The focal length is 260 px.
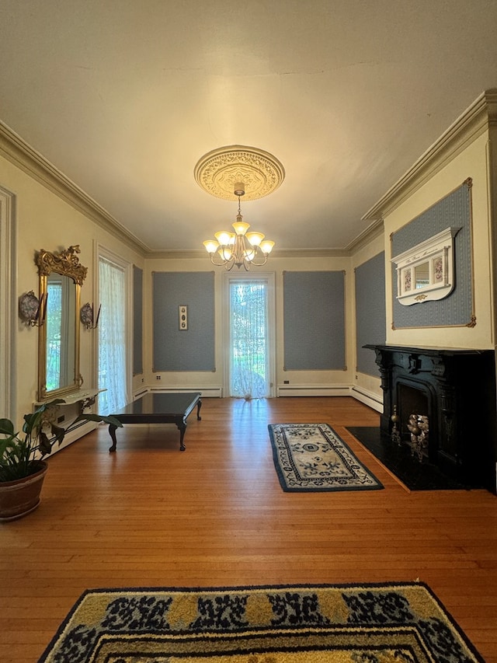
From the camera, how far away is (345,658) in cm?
105

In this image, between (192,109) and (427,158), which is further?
(427,158)

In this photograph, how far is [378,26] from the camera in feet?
4.88

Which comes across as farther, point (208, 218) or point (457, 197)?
point (208, 218)

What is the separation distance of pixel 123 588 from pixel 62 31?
3.05m

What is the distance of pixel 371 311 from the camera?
4.68 metres

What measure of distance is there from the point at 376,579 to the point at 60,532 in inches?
76.5

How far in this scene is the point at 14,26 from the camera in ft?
4.85

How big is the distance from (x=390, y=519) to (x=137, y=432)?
3.05 m

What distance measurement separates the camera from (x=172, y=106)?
78.9 inches

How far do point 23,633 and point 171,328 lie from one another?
4763 millimetres

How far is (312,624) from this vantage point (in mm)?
1183

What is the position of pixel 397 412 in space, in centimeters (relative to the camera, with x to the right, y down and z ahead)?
(180, 97, 318)

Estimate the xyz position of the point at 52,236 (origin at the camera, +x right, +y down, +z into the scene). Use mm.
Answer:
(-2207, -1066, 2979)

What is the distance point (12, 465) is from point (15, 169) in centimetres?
260

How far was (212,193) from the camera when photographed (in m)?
3.05

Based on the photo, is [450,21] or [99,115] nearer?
[450,21]

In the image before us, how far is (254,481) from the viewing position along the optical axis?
7.64ft

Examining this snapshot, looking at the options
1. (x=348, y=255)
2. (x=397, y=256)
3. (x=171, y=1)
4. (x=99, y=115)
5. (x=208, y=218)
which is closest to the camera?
(x=171, y=1)

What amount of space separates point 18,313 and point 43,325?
297mm

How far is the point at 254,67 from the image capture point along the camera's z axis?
172 cm

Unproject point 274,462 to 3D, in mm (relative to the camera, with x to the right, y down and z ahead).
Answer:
(261, 1311, 2660)

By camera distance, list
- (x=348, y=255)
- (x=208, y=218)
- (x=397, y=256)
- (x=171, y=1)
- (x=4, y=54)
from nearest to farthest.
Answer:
(x=171, y=1) → (x=4, y=54) → (x=397, y=256) → (x=208, y=218) → (x=348, y=255)
